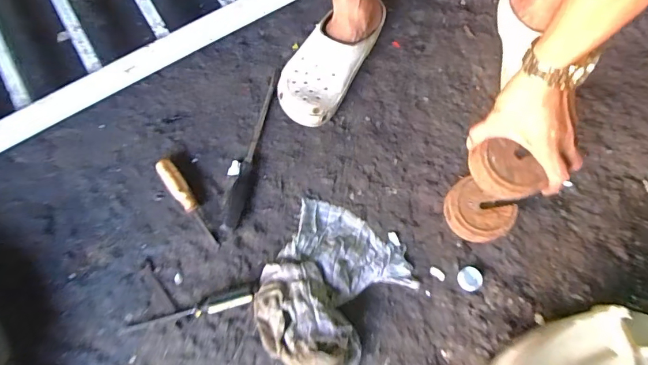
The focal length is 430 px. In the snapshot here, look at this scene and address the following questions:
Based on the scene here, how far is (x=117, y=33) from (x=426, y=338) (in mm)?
734

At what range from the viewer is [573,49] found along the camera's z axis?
38.3cm

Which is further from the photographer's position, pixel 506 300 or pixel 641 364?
pixel 506 300

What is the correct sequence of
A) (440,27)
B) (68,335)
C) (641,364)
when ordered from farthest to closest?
(440,27)
(68,335)
(641,364)

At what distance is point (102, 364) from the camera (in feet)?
2.04

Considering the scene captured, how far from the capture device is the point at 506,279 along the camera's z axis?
0.65m

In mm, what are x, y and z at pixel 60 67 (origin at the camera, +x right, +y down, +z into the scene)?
(-460, -200, 743)

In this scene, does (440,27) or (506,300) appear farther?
(440,27)

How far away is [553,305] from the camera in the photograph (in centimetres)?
64.4

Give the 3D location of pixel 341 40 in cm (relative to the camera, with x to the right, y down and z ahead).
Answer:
(2.7, -22.8, 68.4)

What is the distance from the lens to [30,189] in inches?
27.00

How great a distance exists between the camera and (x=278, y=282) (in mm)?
619

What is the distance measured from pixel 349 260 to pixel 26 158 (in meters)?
0.55

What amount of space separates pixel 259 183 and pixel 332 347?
275 millimetres

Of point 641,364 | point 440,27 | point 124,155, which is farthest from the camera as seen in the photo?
point 440,27

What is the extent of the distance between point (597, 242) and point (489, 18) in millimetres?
429

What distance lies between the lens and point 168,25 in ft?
2.31

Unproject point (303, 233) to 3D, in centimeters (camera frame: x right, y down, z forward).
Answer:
(-3.2, 7.8, 65.7)

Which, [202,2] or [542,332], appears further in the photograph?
[202,2]

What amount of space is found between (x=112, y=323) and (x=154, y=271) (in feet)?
0.30

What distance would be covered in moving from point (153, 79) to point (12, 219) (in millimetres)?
312

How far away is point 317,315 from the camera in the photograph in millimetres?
580

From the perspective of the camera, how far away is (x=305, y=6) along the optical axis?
783 mm
